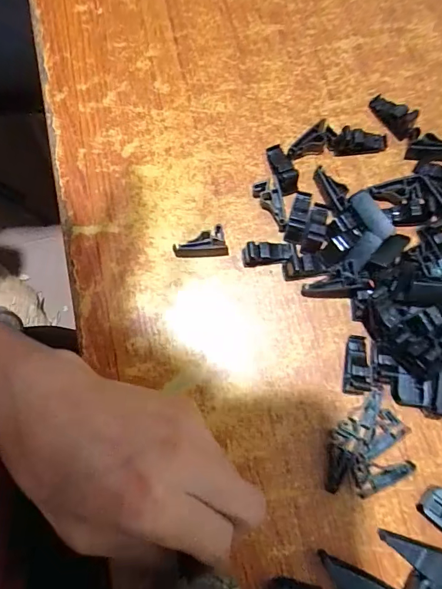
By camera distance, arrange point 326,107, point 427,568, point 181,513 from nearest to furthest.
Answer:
1. point 181,513
2. point 427,568
3. point 326,107

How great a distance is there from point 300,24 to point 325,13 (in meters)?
0.02

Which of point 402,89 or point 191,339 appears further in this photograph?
point 402,89

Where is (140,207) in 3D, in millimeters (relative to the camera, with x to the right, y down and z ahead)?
(-48, -52, 229)

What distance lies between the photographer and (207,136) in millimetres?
237

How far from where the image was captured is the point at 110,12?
0.26m

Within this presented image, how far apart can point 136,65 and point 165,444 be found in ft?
0.76

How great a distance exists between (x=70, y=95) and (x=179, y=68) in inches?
2.83

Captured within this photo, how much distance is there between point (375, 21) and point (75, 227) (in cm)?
23.1

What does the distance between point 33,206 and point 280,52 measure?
2.286 feet

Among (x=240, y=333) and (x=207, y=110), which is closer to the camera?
(x=240, y=333)

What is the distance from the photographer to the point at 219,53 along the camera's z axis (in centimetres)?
24.6

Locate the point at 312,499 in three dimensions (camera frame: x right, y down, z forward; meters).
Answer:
(0.047, 0.104, 0.196)

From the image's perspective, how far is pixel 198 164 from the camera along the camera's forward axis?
0.23 metres

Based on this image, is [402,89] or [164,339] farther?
[402,89]

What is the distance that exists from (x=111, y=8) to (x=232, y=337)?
0.24 meters

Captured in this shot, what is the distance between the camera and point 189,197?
0.23m

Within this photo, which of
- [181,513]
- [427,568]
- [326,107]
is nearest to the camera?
[181,513]

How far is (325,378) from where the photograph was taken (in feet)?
0.68

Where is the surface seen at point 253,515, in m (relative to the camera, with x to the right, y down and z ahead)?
(0.014, 0.095, 0.165)

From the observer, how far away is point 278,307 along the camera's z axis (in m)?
0.22

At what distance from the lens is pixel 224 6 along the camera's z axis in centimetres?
25.4

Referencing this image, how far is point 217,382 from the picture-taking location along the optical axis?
0.21 m
